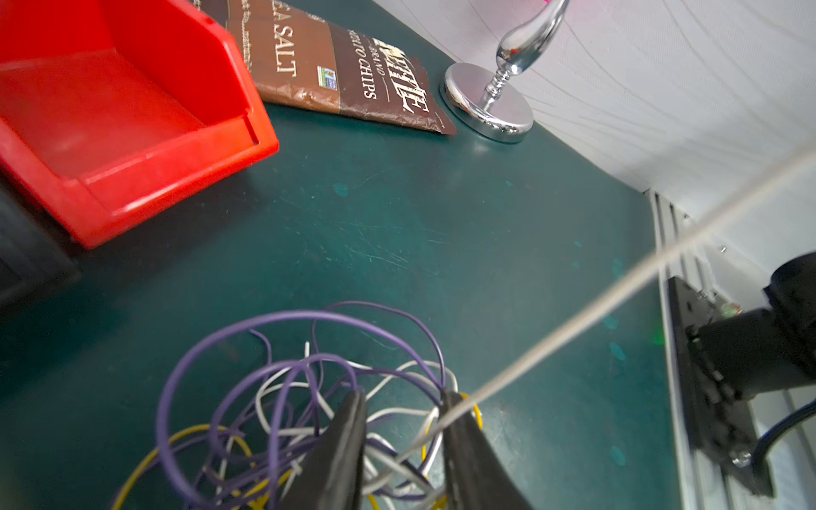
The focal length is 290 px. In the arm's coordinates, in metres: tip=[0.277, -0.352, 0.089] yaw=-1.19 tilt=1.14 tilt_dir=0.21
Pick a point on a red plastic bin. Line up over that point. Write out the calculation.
Red plastic bin: pixel (134, 117)
Spot straight below the gripper: (352, 434)
Error right in the image ≈ -0.178 m
Error up in the image ≈ 0.172 m
Image right, in the arm's axes = (cos(yaw), sin(yaw)) = (cos(-1.19), sin(-1.19)) = (0.372, -0.928)
Image up, in the arm's axes = (-sin(yaw), cos(yaw)) = (0.928, 0.372)
Move = error right · image right + error up · image up = -0.178 · (0.372, -0.928) + 0.172 · (0.928, 0.372) = (0.093, 0.229) m
Target = tip + move = (0.277, -0.352) + (0.093, 0.229) = (0.370, -0.123) m
Distance to move = √(0.093² + 0.229²) = 0.247 m
Already lined up (within 0.02 m)? 0.247 ≥ 0.02, so no
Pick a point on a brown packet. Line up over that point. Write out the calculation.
Brown packet: pixel (318, 66)
Spot straight below the gripper: (352, 434)
Error right in the image ≈ -0.072 m
Error up in the image ≈ 0.286 m
Image right, in the arm's axes = (cos(yaw), sin(yaw)) = (cos(-1.19), sin(-1.19)) = (0.372, -0.928)
Image up, in the arm's axes = (-sin(yaw), cos(yaw)) = (0.928, 0.372)
Move = error right · image right + error up · image up = -0.072 · (0.372, -0.928) + 0.286 · (0.928, 0.372) = (0.239, 0.173) m
Target = tip + move = (0.277, -0.352) + (0.239, 0.173) = (0.516, -0.179) m
Distance to move = √(0.239² + 0.173²) = 0.295 m
Already lined up (within 0.02 m)? 0.295 ≥ 0.02, so no
